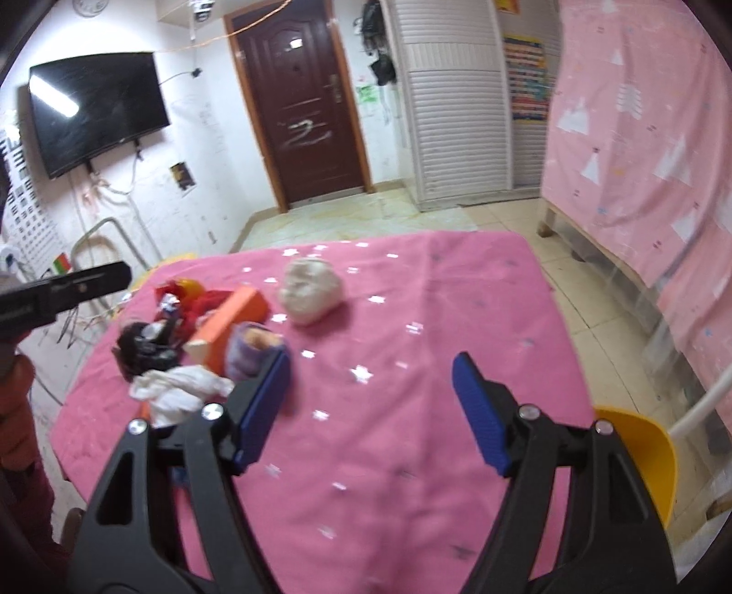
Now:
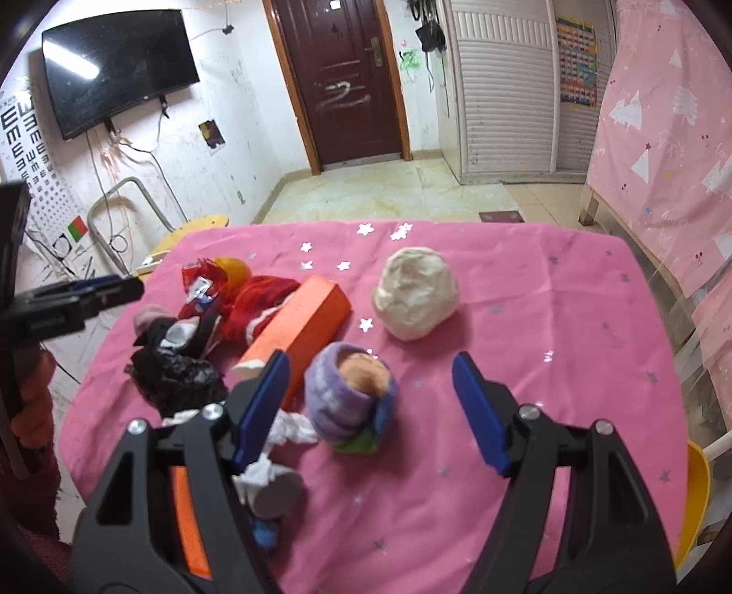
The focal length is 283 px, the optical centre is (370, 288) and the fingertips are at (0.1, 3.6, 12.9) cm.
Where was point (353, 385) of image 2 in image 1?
[248, 342]
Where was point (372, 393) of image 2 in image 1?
[261, 348]
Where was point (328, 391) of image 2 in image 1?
[235, 349]
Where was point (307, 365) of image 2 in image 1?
[228, 339]
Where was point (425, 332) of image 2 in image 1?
[316, 317]
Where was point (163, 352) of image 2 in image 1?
[139, 340]
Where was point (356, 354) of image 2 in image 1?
[256, 327]
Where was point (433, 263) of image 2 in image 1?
[318, 267]
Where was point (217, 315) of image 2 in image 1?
[179, 318]
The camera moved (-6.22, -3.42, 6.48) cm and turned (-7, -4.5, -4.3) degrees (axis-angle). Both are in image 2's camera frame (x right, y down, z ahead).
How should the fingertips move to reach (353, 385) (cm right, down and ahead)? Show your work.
In image 1: (248, 342)
Lens distortion: small
Without the rotation = (248, 342) rotated by (7, 4.5, 4.3) degrees = (273, 298)
Disparity in y = 298 - 385 = -87 px
Pixels from centre = 298 - 288 = 10 px
Depth = (focal length * move down - pixels from centre * move ahead) / disparity = (283 * (-3.42) - 10 * 6.48) / (-87) = (-967.86 - 64.8) / (-87) = -1032.66 / (-87) = 11.9 cm
Right of the camera ≈ -0.8 cm
Down from the camera ≈ 4.3 cm
From the fingertips = (right, down, depth) - fingertips = (-0.8, 4.3, 11.9) - (0.1, 3.6, 12.9) = (-0.9, 0.7, -1.0) cm
Is that point where the fingertips would close? yes
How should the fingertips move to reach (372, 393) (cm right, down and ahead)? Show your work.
In image 1: (261, 348)
Lens distortion: small
Without the rotation = (261, 348) rotated by (7, 4.5, 4.3) degrees = (285, 304)
Disparity in y = 304 - 393 = -89 px
Pixels from centre = 304 - 288 = 16 px
Depth = (focal length * move down - pixels from centre * move ahead) / disparity = (283 * (-3.42) - 16 * 6.48) / (-89) = (-967.86 - 103.68) / (-89) = -1071.54 / (-89) = 12.0 cm
Right of the camera ≈ 0.1 cm
Down from the camera ≈ 4.7 cm
From the fingertips = (right, down, depth) - fingertips = (0.1, 4.7, 12.0) - (0.1, 3.6, 12.9) = (0.0, 1.1, -0.9) cm
Is that point where the fingertips would close? yes
